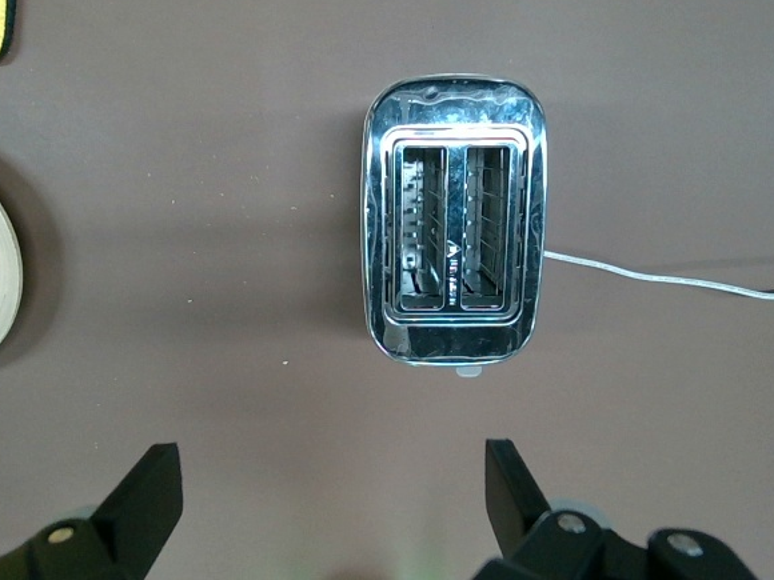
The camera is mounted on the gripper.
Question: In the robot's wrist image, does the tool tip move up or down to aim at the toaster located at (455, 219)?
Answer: up

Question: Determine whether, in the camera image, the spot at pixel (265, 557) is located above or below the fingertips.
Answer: below

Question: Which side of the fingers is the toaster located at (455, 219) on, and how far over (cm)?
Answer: right 8.8

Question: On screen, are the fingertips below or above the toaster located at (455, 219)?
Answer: below

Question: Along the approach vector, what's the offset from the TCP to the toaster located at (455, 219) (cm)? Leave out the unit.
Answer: 28.0

